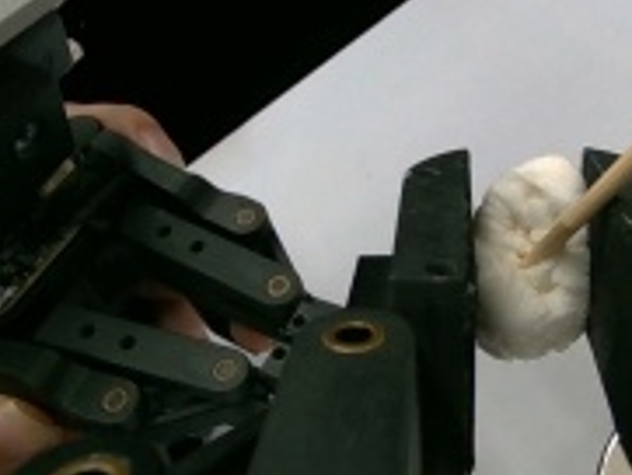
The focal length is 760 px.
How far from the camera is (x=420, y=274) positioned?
0.244ft

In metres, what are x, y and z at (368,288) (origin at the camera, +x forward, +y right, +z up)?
(0.091, 0.006, -0.006)

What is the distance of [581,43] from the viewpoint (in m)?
0.311

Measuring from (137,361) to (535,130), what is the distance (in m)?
0.185

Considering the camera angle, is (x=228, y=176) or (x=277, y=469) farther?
(x=228, y=176)

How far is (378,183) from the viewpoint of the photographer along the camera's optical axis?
344 mm

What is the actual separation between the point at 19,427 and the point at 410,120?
0.753 feet

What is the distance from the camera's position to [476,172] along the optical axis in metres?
0.300

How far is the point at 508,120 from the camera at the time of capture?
0.310 metres

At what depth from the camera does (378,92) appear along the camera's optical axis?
0.404 meters

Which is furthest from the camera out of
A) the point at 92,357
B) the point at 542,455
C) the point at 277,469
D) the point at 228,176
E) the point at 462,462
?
the point at 228,176

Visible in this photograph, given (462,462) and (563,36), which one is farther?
(563,36)

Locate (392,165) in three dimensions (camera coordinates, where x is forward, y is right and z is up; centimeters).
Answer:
(34.7, 3.6, 3.3)

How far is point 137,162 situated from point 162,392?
56mm

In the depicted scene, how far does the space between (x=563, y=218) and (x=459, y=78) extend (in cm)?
28.8

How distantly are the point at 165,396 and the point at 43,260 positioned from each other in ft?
0.134

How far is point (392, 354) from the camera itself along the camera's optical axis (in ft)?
0.220

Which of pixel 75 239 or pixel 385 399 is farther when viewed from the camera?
pixel 75 239

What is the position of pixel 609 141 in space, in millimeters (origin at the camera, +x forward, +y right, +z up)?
(259, 106, 34)

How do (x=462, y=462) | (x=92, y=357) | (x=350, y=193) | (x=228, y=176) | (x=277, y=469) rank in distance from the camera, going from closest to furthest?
1. (x=277, y=469)
2. (x=462, y=462)
3. (x=92, y=357)
4. (x=350, y=193)
5. (x=228, y=176)

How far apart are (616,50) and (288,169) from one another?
186 millimetres

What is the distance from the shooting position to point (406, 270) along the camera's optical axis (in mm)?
75

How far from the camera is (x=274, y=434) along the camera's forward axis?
2.35 inches
